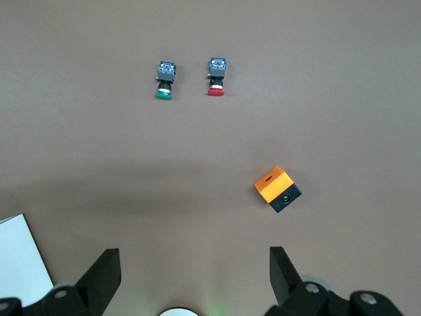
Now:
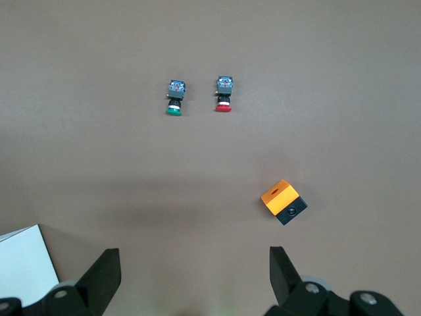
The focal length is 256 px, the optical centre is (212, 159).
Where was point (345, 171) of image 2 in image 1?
[341, 158]
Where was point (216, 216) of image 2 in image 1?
[208, 204]
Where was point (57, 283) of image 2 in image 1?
[46, 275]
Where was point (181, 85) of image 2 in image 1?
[172, 67]
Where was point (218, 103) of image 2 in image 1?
[211, 86]
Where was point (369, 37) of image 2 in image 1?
[369, 17]
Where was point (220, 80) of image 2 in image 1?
[213, 62]
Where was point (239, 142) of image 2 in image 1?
[233, 128]
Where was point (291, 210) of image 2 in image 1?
[285, 198]
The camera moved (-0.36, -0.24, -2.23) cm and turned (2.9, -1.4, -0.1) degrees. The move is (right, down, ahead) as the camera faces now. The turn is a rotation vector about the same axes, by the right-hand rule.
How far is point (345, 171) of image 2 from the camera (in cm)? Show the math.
In image 1: (341, 158)
Lens distortion: small
Corrected for the turn = (341, 158) rotated by (-2.9, 1.4, 0.1) degrees = (349, 171)
Parallax in x = 349 - 345 = 4 px, too small to triangulate
Depth ≈ 63.2 cm
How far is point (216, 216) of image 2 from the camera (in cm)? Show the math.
In image 1: (208, 204)
Lens distortion: small
Corrected for the turn = (208, 204) rotated by (-2.9, 1.4, 0.1) degrees = (214, 217)
Parallax in x = 214 - 216 = -2 px, too small to triangulate
Depth ≈ 65.4 cm
